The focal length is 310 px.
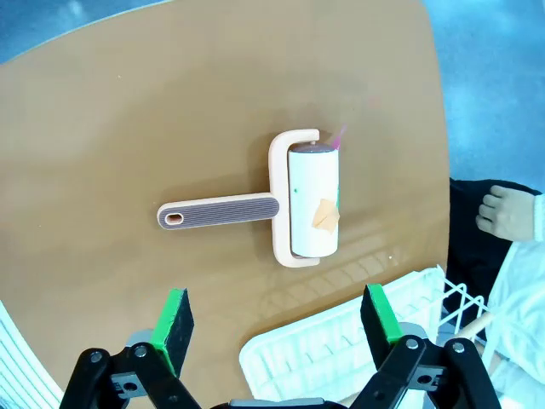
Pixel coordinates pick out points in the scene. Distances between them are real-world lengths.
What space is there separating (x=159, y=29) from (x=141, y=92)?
62mm

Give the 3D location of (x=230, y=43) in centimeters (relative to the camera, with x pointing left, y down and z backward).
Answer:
(3.9, -15.6, -26.0)

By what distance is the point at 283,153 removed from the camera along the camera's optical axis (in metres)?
0.281

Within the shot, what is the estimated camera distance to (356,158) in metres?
0.333

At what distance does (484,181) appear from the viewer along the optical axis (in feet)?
1.912

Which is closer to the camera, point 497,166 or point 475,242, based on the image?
point 475,242

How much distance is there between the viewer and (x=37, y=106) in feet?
0.715

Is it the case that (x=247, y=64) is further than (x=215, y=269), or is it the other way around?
(x=215, y=269)

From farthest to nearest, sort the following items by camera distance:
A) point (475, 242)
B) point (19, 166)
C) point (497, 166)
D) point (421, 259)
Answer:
point (497, 166) > point (475, 242) > point (421, 259) > point (19, 166)

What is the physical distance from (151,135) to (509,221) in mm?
563

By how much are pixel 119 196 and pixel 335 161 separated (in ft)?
0.671

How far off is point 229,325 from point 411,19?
0.436m

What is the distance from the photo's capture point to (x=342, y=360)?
0.416 m

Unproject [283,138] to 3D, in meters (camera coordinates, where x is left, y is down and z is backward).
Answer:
(-0.011, -0.065, -0.280)

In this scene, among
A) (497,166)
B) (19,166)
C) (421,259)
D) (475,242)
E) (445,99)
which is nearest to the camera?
(19,166)

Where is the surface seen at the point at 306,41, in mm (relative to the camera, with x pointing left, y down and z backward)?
(-35, -170, -281)

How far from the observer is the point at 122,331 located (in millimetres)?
302

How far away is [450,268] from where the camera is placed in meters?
0.641

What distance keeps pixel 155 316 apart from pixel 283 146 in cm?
22.6

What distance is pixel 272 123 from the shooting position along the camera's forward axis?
0.967 ft

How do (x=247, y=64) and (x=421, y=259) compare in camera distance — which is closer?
(x=247, y=64)

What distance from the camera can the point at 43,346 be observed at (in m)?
0.274

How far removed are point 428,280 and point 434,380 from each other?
0.380 m
